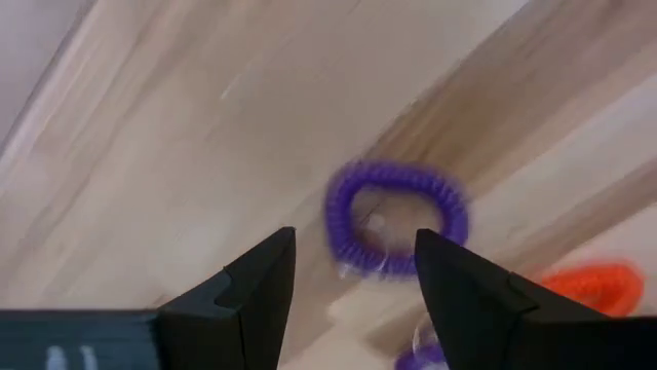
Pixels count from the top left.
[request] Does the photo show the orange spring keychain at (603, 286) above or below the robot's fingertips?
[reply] below
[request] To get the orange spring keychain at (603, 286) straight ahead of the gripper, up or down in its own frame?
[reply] down
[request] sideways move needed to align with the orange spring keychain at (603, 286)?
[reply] right: 4 inches
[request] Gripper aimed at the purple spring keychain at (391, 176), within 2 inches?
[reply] yep
